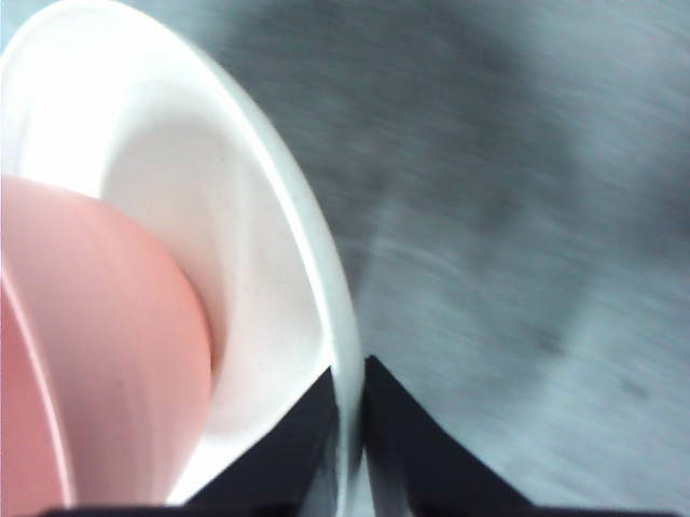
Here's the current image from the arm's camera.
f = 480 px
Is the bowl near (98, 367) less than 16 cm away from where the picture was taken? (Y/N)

Y

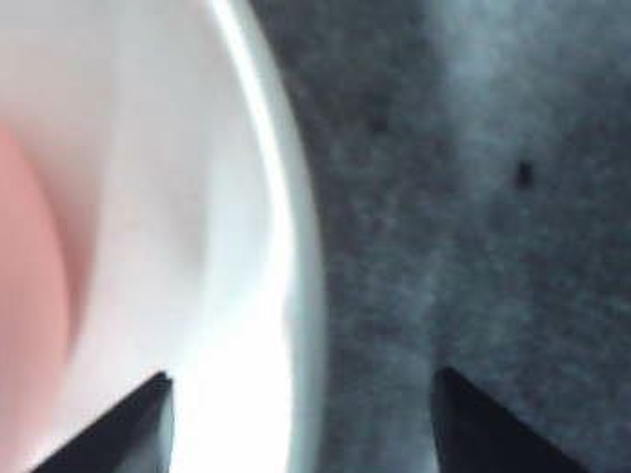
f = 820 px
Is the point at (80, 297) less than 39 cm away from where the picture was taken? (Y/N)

Y

